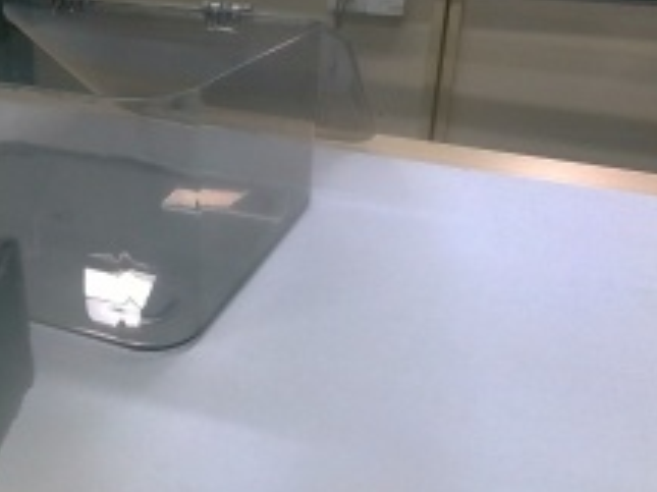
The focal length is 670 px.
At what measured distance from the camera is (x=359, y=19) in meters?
1.464

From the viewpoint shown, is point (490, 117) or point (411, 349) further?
point (490, 117)

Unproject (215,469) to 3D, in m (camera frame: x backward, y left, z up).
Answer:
(-0.201, 0.034, -0.067)

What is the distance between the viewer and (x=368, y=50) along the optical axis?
149.5 cm

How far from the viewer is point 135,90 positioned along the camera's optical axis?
0.389 meters

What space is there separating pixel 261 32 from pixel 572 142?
4.269ft

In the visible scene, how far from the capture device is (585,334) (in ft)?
0.892

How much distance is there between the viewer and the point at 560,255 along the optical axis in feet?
1.076

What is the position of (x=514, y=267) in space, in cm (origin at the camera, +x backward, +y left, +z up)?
(-31.6, -8.6, -1.0)

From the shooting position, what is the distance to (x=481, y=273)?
309 mm

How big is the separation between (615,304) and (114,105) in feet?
0.723

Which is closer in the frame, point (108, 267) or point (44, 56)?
point (108, 267)

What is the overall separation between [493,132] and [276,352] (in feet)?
4.551

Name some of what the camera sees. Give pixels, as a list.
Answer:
- clear plastic box [25, 154]

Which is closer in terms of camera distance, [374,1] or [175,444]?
[175,444]

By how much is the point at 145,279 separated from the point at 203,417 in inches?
2.08

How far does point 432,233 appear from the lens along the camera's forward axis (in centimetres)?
34.0

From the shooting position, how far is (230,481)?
0.649 feet
